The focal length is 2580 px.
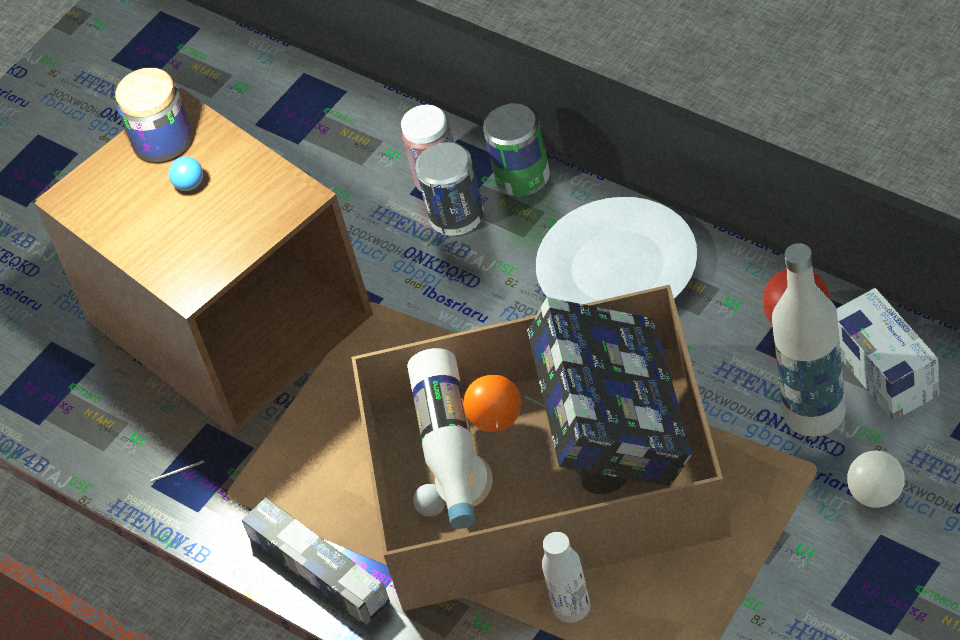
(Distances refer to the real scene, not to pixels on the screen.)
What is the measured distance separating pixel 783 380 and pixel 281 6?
3.482ft

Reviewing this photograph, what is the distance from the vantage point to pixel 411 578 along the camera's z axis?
3.01 metres

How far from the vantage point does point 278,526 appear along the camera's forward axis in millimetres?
3119

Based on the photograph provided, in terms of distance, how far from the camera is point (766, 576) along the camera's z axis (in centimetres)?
301.1

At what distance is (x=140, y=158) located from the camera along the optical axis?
3.27m

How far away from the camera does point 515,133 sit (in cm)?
336.6

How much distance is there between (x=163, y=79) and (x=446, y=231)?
444 millimetres

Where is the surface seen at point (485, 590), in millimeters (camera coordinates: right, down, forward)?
(7, 321, 3057)

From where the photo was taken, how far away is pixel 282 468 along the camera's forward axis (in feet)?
10.58

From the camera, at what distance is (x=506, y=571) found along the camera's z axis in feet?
9.95

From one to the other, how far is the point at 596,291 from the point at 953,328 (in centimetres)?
45.6

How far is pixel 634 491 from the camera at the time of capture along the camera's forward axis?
3.11 meters

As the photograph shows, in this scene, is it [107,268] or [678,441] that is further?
[107,268]

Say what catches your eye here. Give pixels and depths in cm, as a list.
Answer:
- ball (875, 479): 299.8 cm

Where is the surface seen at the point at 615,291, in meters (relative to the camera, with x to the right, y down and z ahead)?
(0.174, -0.037, 3.310)

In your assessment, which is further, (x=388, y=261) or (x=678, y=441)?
(x=388, y=261)

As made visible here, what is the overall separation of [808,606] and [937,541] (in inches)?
6.77

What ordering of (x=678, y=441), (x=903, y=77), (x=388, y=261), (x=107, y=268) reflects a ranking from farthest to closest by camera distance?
(x=903, y=77) > (x=388, y=261) > (x=107, y=268) > (x=678, y=441)
